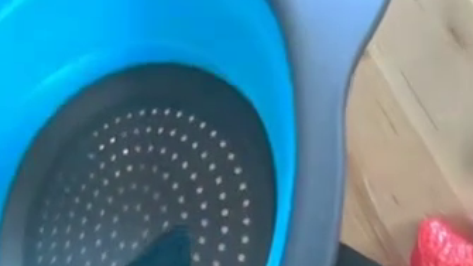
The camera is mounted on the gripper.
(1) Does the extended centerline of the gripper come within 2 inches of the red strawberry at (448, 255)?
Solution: no
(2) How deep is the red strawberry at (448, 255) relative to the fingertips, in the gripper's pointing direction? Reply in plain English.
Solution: 2.3 inches more.
